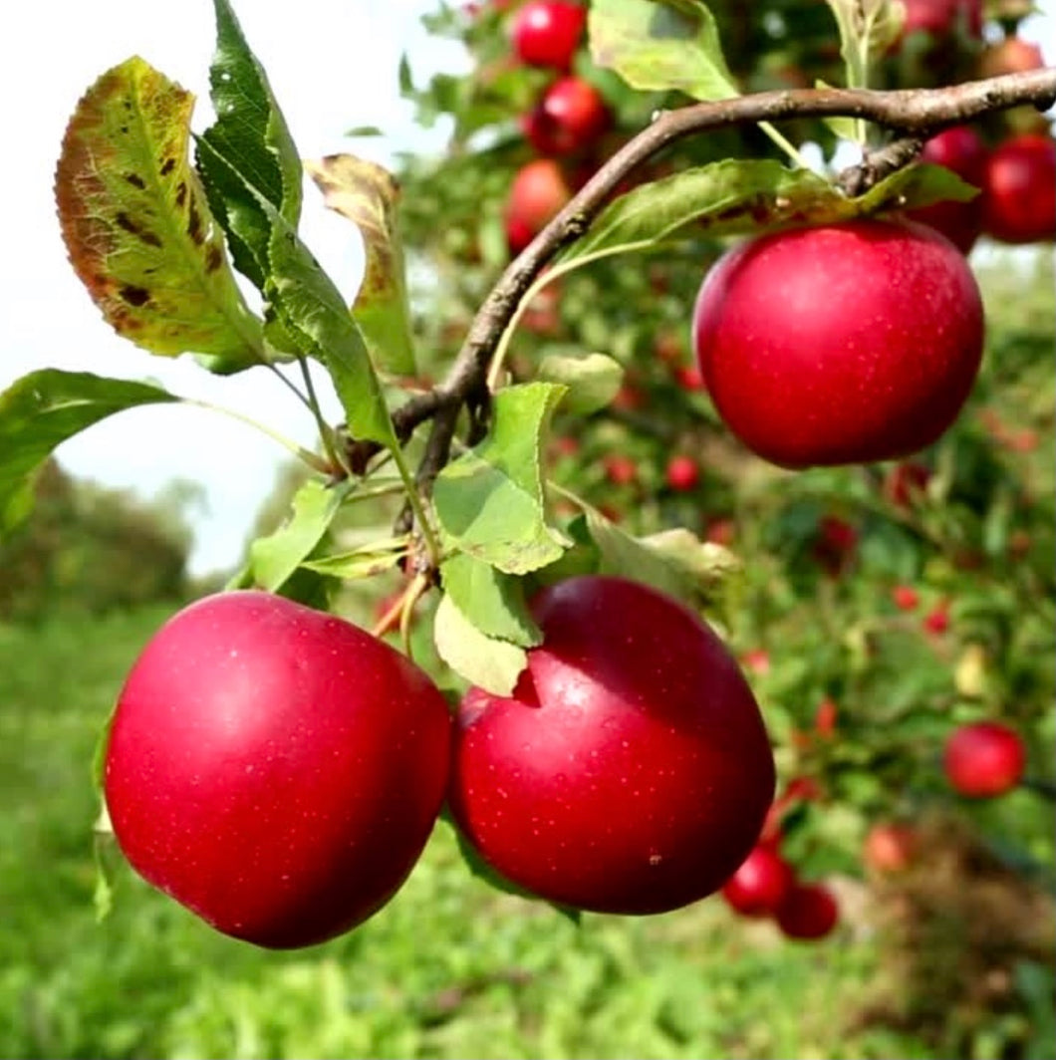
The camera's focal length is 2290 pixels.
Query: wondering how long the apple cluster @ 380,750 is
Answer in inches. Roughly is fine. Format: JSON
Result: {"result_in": 6}
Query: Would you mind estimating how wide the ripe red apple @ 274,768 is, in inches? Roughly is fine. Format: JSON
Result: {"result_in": 3}
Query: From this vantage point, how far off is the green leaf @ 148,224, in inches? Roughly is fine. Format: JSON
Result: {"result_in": 18}
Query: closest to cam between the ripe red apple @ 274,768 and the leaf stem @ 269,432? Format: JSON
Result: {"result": "ripe red apple"}
